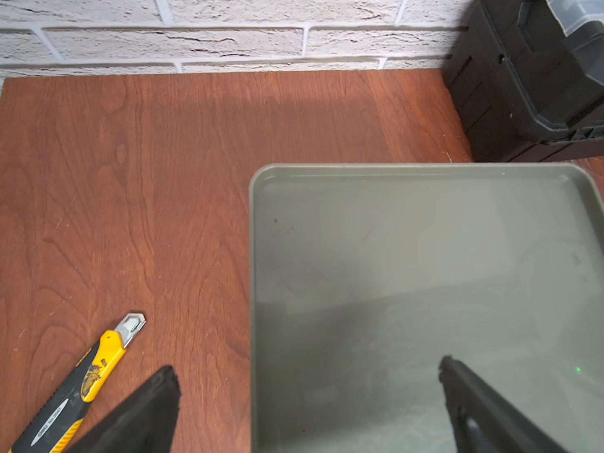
Input: Which vertical rule-of-thirds line is the black toolbox located at (556, 95) nearer to: right or left?
Output: Right.
Input: If the black toolbox located at (556, 95) were shoved to the right across the picture, would it head toward the middle or the edge?
Output: The edge.
